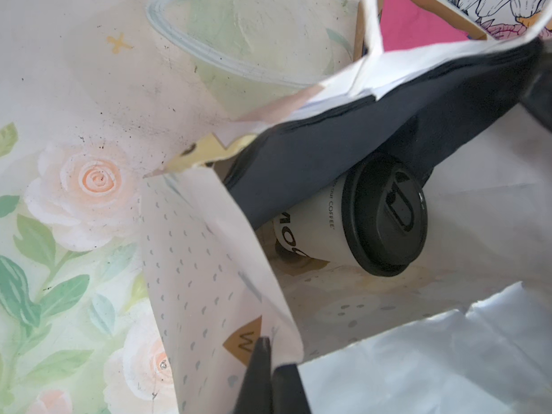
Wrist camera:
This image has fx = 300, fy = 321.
Input: whether the spot at (x=454, y=152) is farther from the viewer than the spot at (x=126, y=198)
Output: No
Input: Tell me the distance between the camera and the spot at (x=90, y=19).
Output: Its depth is about 28.4 cm.
Input: Checking: how far is the spot at (x=131, y=234) from my camera right now?
Output: The camera is 28.8 cm from the spot at (x=131, y=234).
Input: How far off is the spot at (x=46, y=85) from the spot at (x=10, y=293)?
Output: It's about 17.0 cm.
Input: How far is the spot at (x=45, y=144) from where the picture was taken?
Output: Roughly 26.3 cm from the viewpoint.
Input: How far does the spot at (x=10, y=293) lie from the point of view of this shot?
Output: Its depth is about 24.8 cm.
Input: From the camera's point of view, is the spot at (x=46, y=85) more than 10 cm away?
Output: Yes
